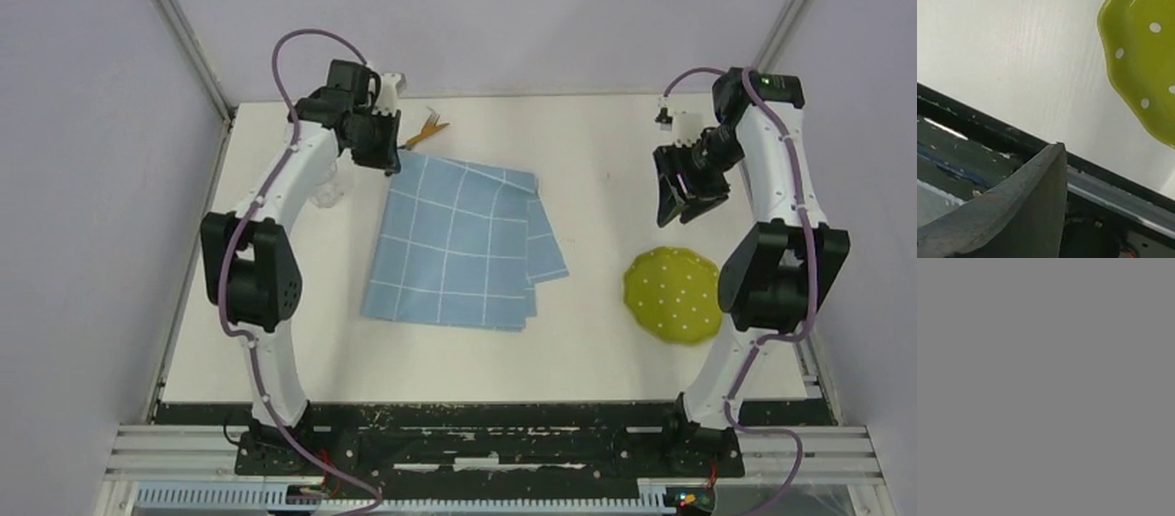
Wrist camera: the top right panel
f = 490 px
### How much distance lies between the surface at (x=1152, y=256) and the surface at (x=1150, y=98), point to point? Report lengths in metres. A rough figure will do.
It comes to 0.23 metres.

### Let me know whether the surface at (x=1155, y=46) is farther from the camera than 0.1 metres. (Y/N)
Y

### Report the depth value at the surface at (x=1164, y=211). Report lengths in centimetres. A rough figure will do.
I'd estimate 47 centimetres.

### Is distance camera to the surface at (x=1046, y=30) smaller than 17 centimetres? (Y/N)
N

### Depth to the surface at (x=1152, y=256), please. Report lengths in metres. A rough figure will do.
It's 0.50 metres away.

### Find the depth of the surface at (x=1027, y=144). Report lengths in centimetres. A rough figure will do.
Roughly 49 centimetres.

